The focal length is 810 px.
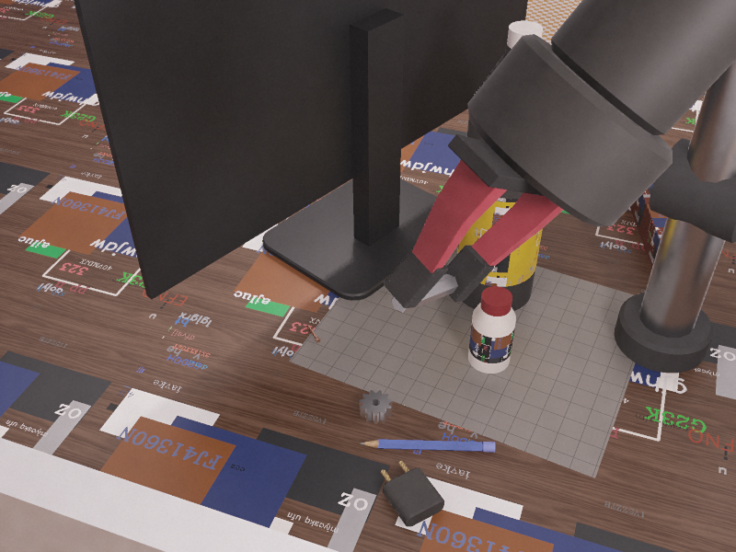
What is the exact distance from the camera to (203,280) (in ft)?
3.080

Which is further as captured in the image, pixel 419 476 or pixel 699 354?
pixel 699 354

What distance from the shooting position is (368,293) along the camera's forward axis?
35.80 inches

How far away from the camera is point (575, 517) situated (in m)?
0.698

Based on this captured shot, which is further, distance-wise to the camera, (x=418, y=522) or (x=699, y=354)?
(x=699, y=354)

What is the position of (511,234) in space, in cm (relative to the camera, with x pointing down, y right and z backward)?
(-2.0, 6.8, -38.2)

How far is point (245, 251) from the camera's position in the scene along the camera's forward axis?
97.8cm

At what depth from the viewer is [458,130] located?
3.912ft

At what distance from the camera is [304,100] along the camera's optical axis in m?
0.808

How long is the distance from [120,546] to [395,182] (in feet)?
2.320

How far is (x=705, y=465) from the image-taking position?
73.9 centimetres

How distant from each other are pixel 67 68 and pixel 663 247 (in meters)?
1.029

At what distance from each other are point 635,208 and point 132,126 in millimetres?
639

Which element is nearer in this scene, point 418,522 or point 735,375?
point 418,522

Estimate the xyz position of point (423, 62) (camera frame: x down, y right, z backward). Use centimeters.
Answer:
(-24.6, 6.4, -92.9)

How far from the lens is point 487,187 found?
11.92 inches

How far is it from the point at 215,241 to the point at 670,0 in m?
0.583
